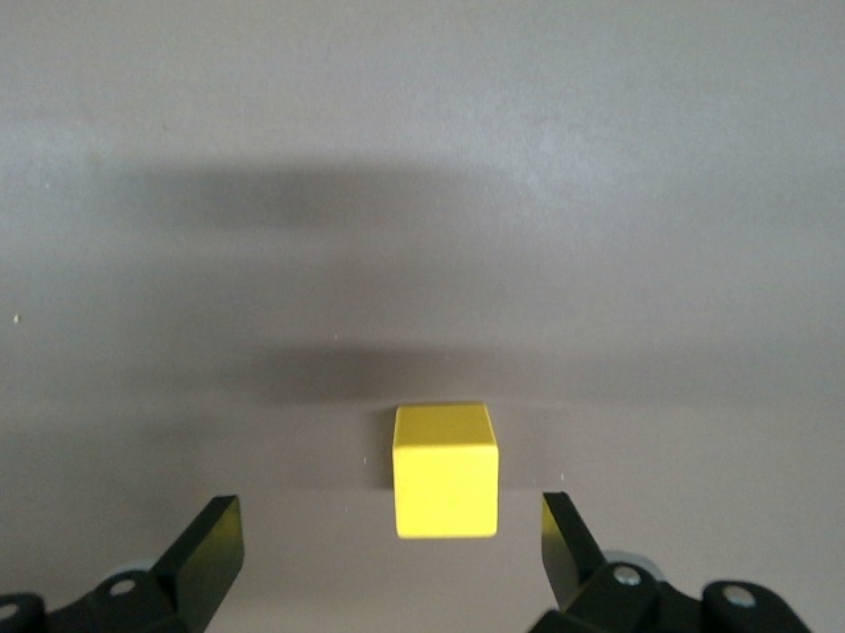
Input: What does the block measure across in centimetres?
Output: 4.9 centimeters
